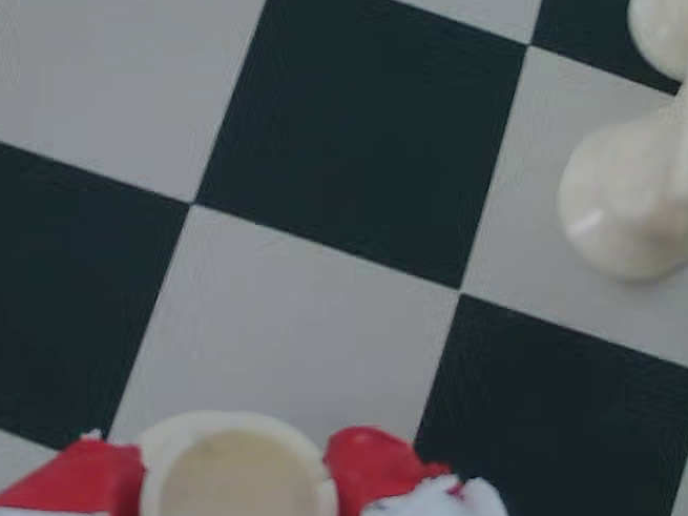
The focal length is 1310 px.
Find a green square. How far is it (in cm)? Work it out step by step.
Position in the image: (360, 133)
Endpoints: (237, 82), (491, 166)
Size in the image = √((491 - 237)² + (166 - 82)²) = 268 px
Physical size ≈ 3.7 cm
Depth = focal length × physical size / size in the image = 1310 × 3.7 / 268 = 18.1 cm
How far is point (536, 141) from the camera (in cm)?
17.5
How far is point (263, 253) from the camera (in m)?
0.173
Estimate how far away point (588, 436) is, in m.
0.164
